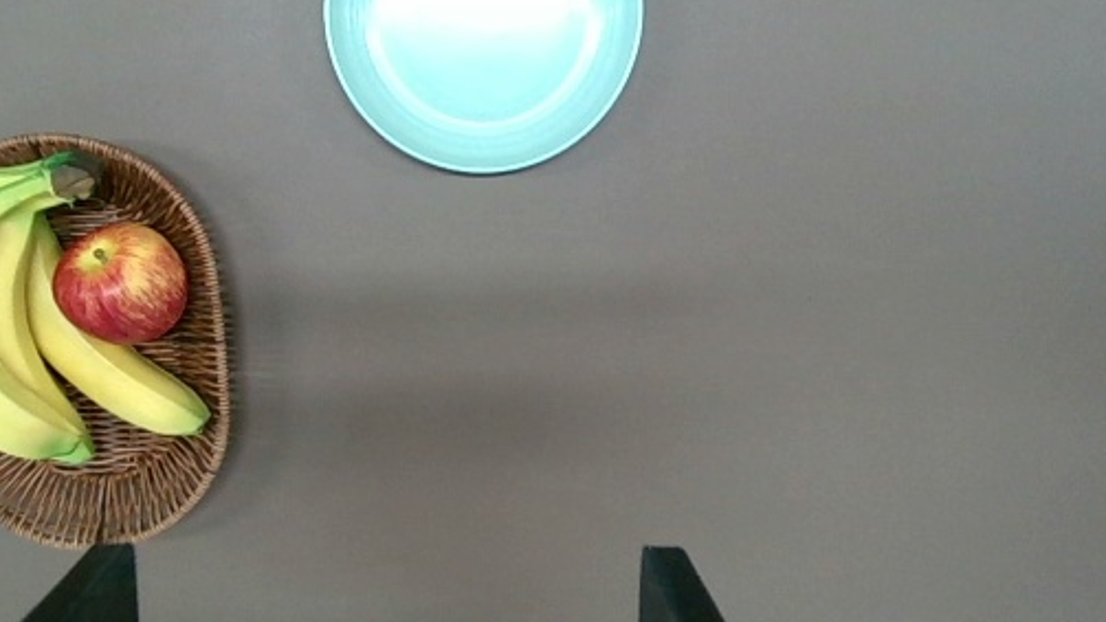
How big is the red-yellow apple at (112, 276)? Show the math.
True size ≈ 7.8 cm
Endpoints: (64, 252), (182, 311)
Apparent size = √((182 - 64)² + (311 - 252)²) = 132 px
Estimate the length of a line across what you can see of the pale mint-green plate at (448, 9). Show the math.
True size ≈ 19.7 cm
Endpoints: (324, 9), (640, 9)
Apparent size = 640 - 324 = 316 px
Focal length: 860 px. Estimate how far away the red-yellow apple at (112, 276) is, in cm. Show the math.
Depth = focal length × true size / apparent size = 860 × 7.8 / 132 = 50.8 cm
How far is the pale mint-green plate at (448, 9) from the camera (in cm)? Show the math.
Depth = focal length × true size / apparent size = 860 × 19.7 / 316 = 53.6 cm
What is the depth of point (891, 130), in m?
0.56
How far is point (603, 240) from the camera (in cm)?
57.2
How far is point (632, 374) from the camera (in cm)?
58.6
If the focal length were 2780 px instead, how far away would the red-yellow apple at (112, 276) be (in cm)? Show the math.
Depth = focal length × true size / apparent size = 2780 × 7.8 / 132 = 164.3 cm
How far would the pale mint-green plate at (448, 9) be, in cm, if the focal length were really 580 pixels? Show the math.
Depth = focal length × true size / apparent size = 580 × 19.7 / 316 = 36.2 cm
